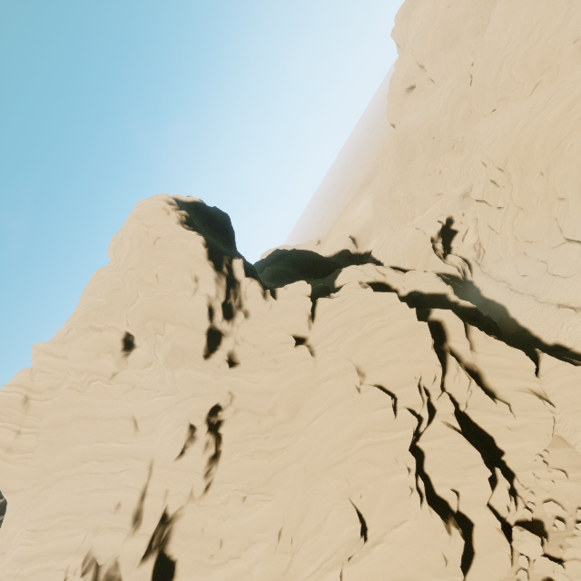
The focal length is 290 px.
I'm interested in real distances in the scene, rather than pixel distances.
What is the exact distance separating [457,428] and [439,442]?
167 cm

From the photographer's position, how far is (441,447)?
706 inches

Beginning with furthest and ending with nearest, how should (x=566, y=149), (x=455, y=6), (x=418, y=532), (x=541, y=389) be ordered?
1. (x=455, y=6)
2. (x=566, y=149)
3. (x=541, y=389)
4. (x=418, y=532)

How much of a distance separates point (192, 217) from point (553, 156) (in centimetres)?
3887

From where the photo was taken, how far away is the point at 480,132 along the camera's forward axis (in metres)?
39.6

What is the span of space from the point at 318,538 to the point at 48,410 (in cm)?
3005

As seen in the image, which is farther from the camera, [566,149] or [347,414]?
[566,149]

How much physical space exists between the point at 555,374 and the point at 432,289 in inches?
516

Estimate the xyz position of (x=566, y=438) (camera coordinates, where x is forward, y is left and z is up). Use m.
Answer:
(18.72, -17.75, -9.56)

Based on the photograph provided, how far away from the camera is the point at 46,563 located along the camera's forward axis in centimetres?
2091

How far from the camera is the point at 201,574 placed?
2295 cm

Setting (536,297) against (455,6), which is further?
(455,6)

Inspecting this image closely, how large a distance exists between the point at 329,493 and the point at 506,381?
15165 millimetres

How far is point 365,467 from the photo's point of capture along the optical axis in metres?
18.3

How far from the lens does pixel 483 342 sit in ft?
75.9

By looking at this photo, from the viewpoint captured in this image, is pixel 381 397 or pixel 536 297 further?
pixel 536 297

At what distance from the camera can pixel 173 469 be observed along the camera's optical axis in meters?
24.0

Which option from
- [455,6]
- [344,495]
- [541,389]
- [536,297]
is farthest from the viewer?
[455,6]

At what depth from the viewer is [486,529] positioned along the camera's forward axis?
52.9 ft

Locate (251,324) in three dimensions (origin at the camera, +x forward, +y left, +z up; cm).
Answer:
(2759, 366, -323)

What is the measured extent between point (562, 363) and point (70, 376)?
43.3 meters

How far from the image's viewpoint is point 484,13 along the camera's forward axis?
184 feet

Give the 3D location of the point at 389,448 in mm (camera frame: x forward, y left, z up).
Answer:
(18109, -6197, -9875)
